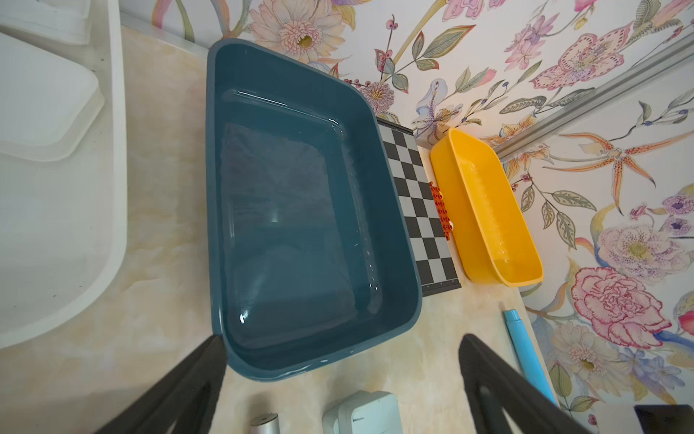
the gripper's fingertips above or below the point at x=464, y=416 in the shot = above
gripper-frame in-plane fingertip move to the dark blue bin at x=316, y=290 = 3.4 cm left, 13.4 cm down
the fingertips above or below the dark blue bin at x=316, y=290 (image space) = below
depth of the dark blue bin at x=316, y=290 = 30.8 cm
